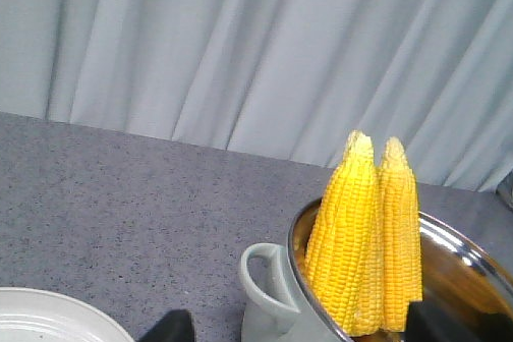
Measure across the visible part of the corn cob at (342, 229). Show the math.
Physical size ≈ 4.5 cm
Opposite edges: (315, 224), (370, 236)
Size in the image = √((370 - 315)² + (236 - 224)²) = 56 px
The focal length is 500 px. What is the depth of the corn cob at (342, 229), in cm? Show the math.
Depth = focal length · physical size / size in the image = 500 · 4.5 / 56 = 40.2 cm
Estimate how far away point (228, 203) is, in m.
0.643
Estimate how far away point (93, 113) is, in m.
0.647
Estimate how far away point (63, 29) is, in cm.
59.5
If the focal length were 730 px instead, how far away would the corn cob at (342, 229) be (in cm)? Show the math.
Depth = focal length · physical size / size in the image = 730 · 4.5 / 56 = 58.7 cm
